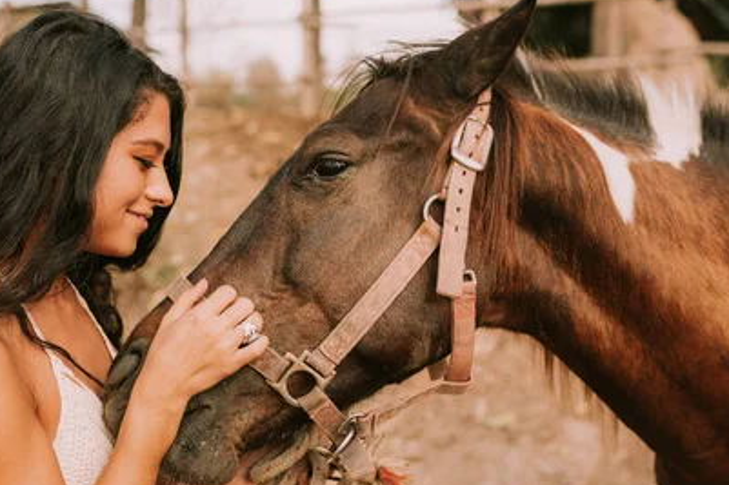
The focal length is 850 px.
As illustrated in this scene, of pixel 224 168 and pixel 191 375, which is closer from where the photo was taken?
pixel 191 375

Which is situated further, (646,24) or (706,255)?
(646,24)

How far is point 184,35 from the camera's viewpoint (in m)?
9.89

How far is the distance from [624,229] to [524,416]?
308 cm

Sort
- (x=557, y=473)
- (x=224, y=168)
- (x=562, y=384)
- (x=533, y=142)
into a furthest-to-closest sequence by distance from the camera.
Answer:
(x=224, y=168)
(x=557, y=473)
(x=562, y=384)
(x=533, y=142)

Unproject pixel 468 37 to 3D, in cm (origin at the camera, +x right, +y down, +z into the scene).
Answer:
(23, -46, 192)

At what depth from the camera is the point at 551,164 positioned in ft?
6.71

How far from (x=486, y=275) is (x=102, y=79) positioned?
3.21 feet

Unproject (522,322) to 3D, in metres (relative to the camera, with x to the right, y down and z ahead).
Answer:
(0.40, 0.20, 2.17)

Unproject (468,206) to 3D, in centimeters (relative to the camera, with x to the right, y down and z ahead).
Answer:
(23, -8, 191)

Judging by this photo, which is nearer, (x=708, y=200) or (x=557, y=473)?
(x=708, y=200)

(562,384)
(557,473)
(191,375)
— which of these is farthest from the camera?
(557,473)

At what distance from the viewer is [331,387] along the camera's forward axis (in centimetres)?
201

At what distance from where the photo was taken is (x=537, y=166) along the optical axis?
2033 mm

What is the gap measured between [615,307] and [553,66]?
679mm

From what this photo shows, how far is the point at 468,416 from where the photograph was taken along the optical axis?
196 inches

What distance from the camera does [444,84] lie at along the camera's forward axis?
6.51 feet

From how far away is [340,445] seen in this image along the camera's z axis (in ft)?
6.65

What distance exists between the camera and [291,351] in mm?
1944

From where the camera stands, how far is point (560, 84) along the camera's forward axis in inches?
89.9

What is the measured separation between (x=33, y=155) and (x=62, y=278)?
14.8 inches

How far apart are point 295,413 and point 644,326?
0.86 meters

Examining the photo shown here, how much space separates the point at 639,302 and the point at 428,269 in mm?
522
